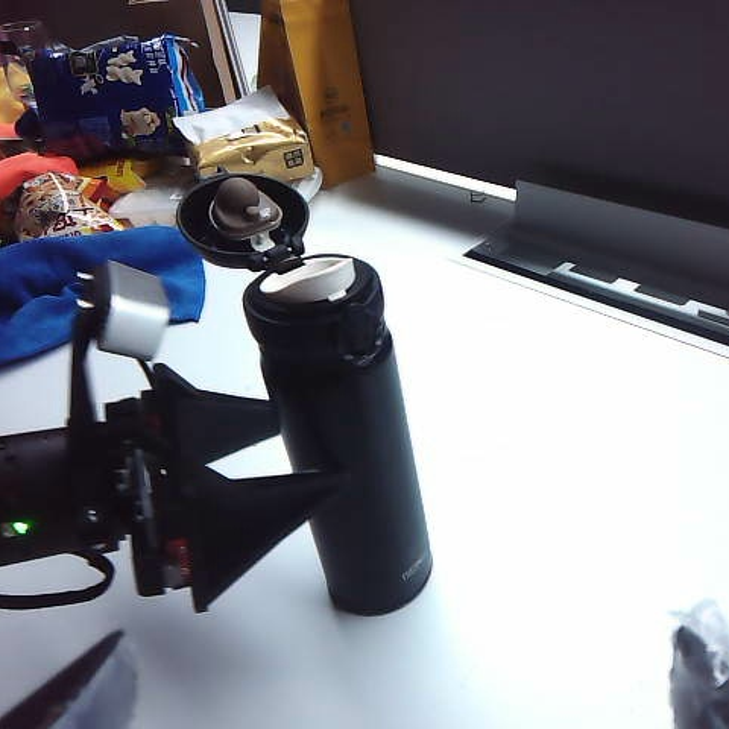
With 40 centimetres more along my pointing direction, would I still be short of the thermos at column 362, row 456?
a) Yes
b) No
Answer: b
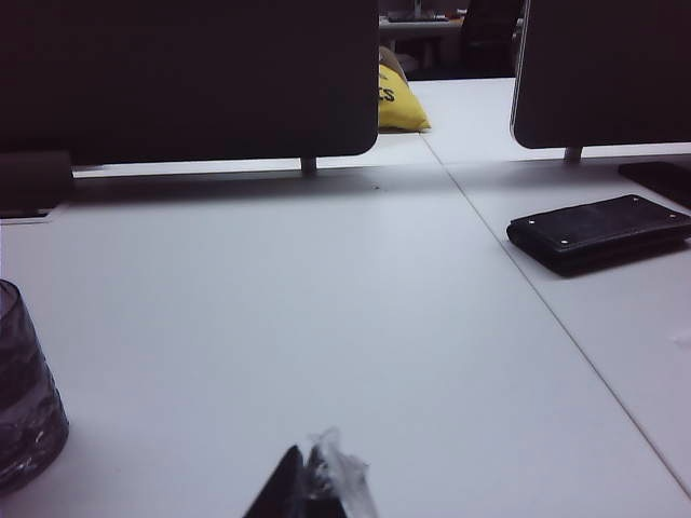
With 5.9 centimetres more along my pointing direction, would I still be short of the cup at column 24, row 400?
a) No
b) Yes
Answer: b
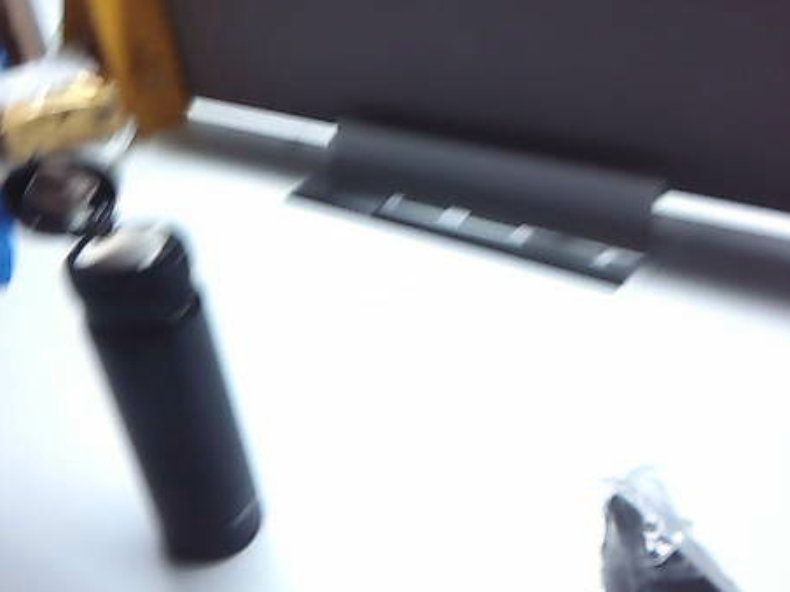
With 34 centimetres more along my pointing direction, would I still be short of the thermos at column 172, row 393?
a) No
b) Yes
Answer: a
